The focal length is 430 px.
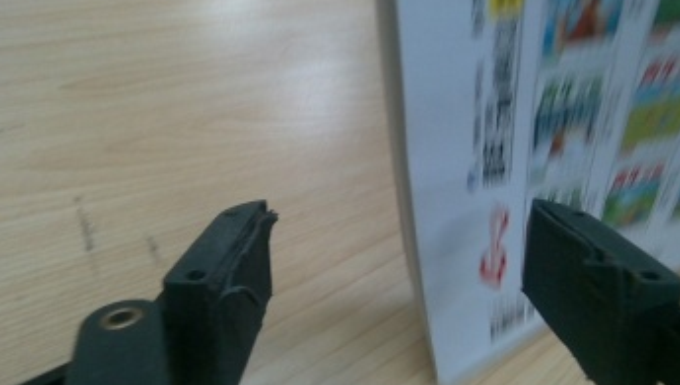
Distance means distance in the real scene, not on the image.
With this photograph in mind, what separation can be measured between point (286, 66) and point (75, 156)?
0.13 meters

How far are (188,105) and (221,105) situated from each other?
0.056 ft

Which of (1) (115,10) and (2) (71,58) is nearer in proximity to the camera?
(2) (71,58)

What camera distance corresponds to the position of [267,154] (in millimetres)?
214

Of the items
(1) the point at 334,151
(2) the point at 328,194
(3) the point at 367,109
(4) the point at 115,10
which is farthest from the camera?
(4) the point at 115,10

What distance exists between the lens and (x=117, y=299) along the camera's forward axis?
0.499 feet

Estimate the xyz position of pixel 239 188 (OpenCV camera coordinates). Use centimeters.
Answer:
(-4.6, -0.2, 19.7)

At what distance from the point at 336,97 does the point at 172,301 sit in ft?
0.67

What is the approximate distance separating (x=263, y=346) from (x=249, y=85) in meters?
0.15

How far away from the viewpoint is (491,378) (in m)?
0.15

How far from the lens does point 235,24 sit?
29.5 centimetres

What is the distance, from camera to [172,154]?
20.3 centimetres

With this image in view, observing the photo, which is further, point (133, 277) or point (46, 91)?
point (46, 91)

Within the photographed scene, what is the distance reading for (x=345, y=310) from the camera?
0.16m

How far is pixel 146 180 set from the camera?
0.19 meters

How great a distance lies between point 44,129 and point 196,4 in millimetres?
151

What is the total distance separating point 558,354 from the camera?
0.542 ft

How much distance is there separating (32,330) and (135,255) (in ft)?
0.13

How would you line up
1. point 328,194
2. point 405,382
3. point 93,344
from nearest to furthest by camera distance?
point 93,344, point 405,382, point 328,194

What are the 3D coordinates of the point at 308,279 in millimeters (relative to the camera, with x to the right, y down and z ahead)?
(-13, 35, 171)

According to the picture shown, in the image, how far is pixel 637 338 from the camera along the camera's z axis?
61mm

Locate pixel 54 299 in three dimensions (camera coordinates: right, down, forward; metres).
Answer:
(-0.099, 0.037, 0.149)

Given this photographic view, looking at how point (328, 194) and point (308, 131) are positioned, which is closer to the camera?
point (328, 194)
